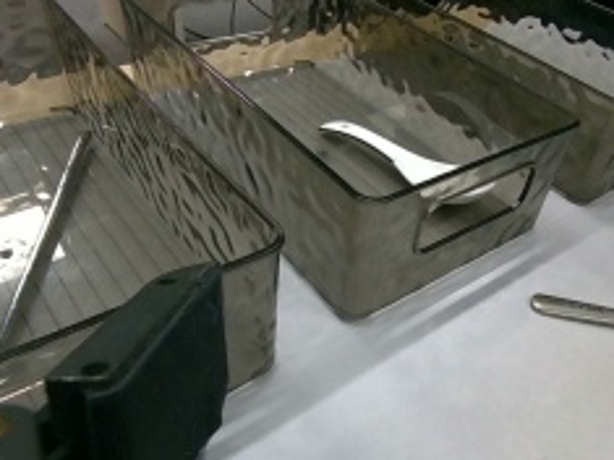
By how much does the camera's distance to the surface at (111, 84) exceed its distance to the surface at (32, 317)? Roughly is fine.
5 cm
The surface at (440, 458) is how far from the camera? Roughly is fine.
22 cm
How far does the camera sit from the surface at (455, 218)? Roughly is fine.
34 cm
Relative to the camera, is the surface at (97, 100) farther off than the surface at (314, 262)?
yes
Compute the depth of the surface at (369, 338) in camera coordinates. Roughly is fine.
27 cm
